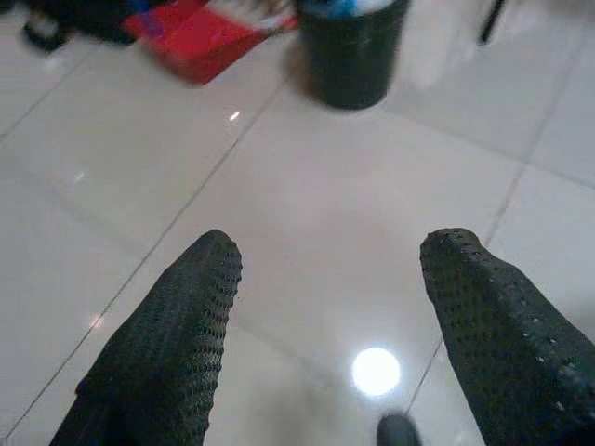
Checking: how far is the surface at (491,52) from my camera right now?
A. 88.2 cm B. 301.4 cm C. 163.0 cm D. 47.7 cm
A.
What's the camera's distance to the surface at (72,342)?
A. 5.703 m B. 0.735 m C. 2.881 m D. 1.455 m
B.
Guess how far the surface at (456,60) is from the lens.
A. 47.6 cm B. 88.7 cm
B.
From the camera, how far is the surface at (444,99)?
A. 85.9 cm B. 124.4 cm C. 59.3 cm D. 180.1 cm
A.
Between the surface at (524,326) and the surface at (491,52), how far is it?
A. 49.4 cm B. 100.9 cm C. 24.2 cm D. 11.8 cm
B.
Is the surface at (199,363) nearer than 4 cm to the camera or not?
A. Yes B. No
B.
